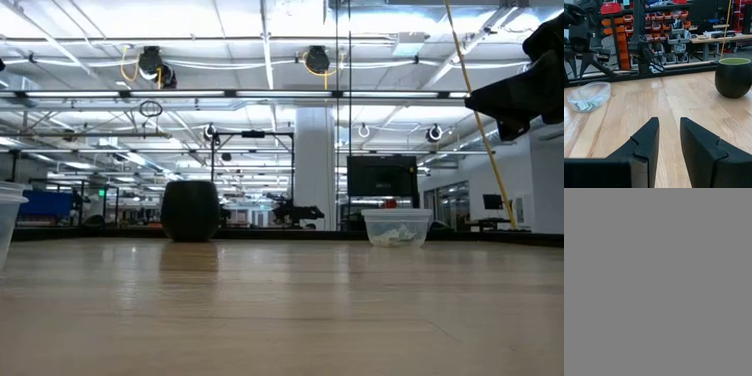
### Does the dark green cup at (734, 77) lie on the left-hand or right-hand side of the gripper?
right

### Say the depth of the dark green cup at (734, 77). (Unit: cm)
46.1

